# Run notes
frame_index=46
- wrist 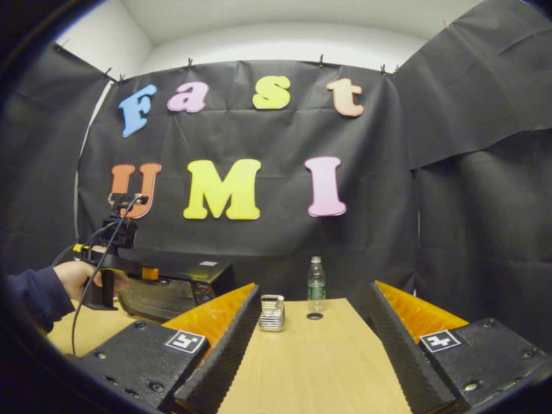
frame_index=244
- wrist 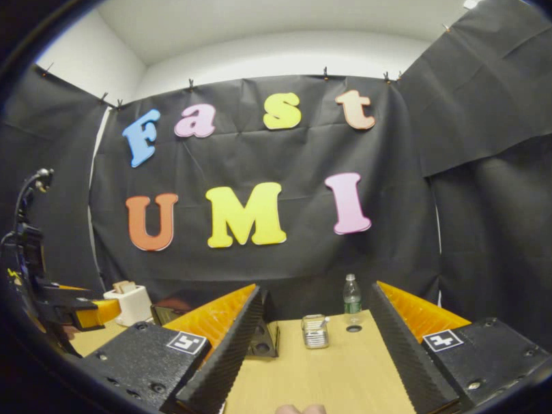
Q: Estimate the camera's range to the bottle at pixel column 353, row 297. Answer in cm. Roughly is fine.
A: 71
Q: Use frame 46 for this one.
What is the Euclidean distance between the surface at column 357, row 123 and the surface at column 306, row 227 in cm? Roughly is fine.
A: 66
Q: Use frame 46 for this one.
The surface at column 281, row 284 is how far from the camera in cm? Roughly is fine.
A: 91
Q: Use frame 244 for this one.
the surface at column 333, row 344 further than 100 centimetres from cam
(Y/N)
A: N.
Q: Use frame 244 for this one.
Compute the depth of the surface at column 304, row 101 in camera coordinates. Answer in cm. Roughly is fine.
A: 107
